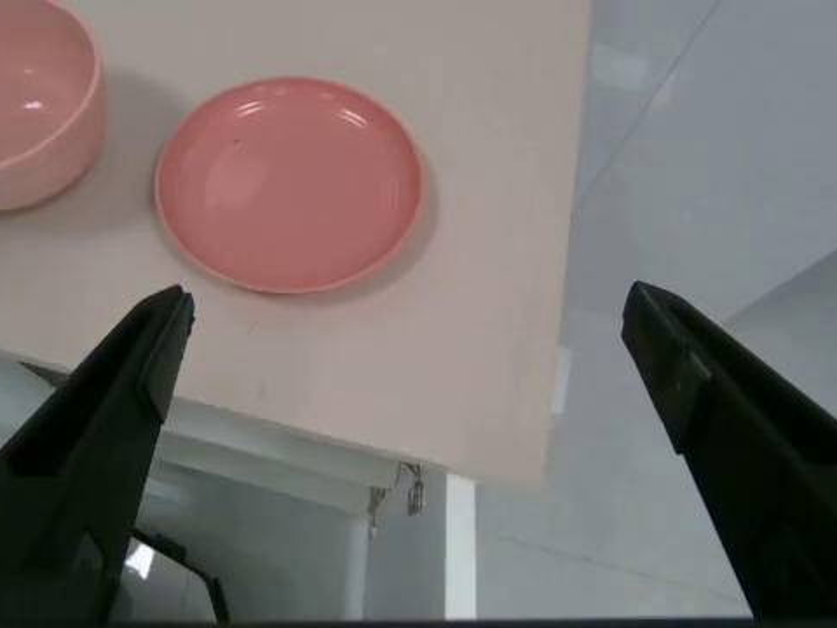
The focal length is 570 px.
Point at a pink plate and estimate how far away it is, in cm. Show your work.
Pixel: (290, 173)
Opposite edges: (156, 185), (422, 185)
Apparent span = 422 - 156 = 266 px
Physical span: about 16.8 cm
Distance = focal length * physical span / apparent span = 570 * 16.8 / 266 = 36.0 cm
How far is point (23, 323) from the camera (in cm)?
33.2
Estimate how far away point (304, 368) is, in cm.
32.7
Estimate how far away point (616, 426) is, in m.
1.057
